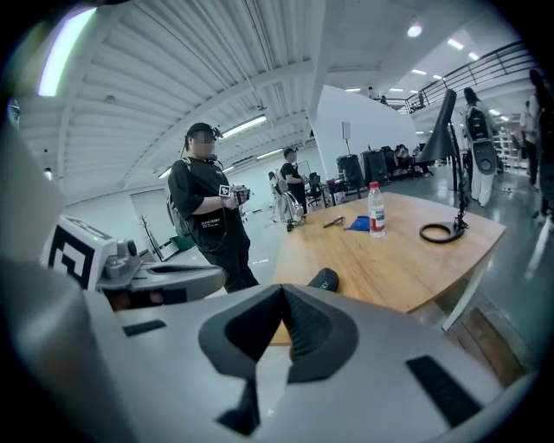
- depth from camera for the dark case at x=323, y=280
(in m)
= 0.31
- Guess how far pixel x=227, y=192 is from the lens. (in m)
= 0.76
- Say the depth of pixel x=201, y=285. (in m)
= 0.10
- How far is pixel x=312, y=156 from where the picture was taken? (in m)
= 5.18
